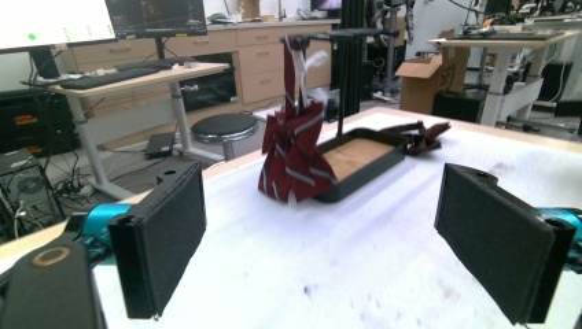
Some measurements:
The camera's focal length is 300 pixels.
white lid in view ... No
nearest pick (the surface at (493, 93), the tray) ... tray
